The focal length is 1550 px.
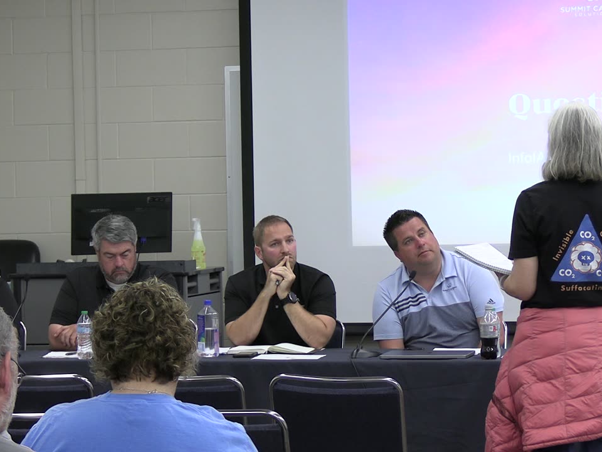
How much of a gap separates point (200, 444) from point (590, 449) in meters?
1.67

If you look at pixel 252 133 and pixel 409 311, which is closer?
pixel 409 311

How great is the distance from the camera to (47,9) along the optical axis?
10.1 metres

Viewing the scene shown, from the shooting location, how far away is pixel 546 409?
411 centimetres

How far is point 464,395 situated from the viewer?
525cm

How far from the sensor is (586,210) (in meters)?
4.18

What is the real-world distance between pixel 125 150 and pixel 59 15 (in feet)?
3.27

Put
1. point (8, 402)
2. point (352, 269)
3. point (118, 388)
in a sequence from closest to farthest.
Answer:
point (8, 402) < point (118, 388) < point (352, 269)

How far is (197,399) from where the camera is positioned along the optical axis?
15.7 feet

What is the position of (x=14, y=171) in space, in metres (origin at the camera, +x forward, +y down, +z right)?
(10.23, -0.36, -1.89)

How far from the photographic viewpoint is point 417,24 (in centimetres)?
880

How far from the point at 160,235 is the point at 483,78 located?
200cm

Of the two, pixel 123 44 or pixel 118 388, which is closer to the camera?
pixel 118 388

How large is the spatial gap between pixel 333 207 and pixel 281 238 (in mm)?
1989

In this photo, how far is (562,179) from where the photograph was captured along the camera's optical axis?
4271 millimetres

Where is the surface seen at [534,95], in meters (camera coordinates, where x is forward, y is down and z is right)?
(8.60, -0.72, 1.29)

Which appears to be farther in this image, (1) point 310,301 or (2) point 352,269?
(2) point 352,269

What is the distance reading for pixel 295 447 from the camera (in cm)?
472

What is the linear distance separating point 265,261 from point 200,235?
89.7 inches

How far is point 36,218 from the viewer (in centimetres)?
1018

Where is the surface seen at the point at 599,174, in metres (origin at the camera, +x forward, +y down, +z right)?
(4.18, -0.14, 0.80)

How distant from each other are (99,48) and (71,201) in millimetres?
1291

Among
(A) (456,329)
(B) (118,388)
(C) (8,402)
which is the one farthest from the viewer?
(A) (456,329)
